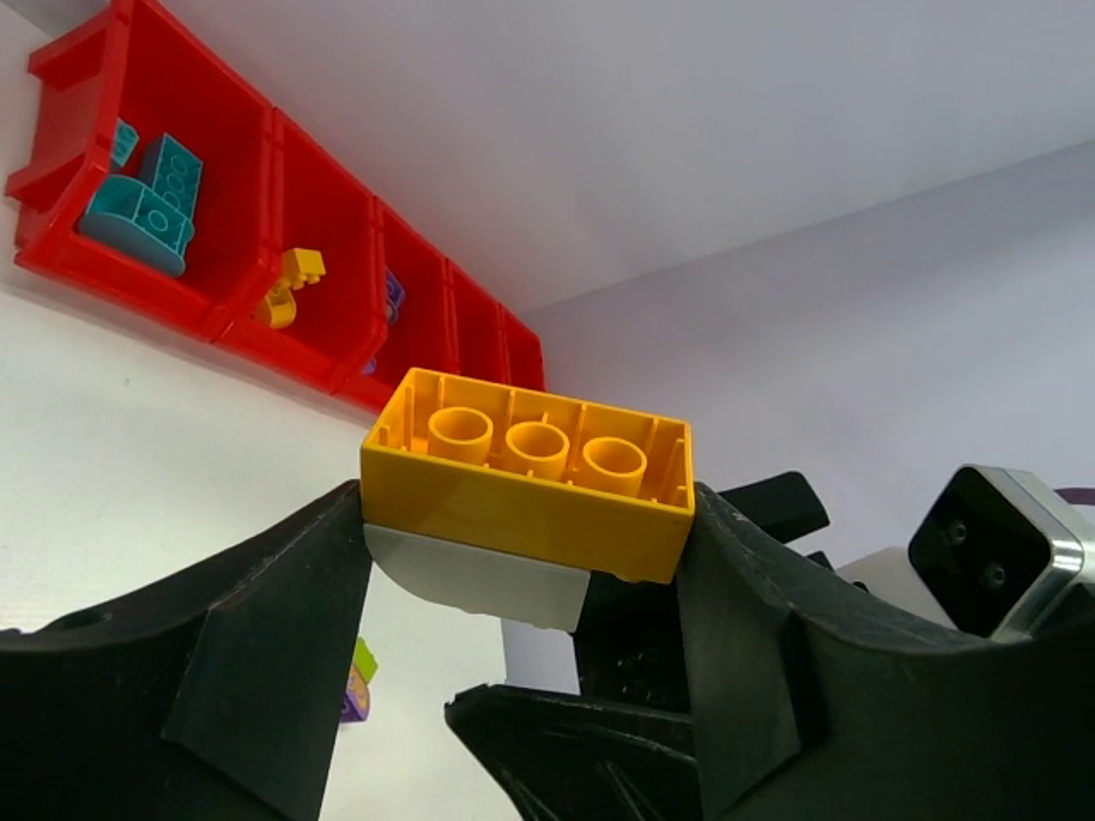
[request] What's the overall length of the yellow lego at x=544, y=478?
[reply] ~63 millimetres
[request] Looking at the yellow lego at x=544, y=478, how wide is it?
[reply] ~33 millimetres
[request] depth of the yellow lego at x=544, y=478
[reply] ~127 millimetres
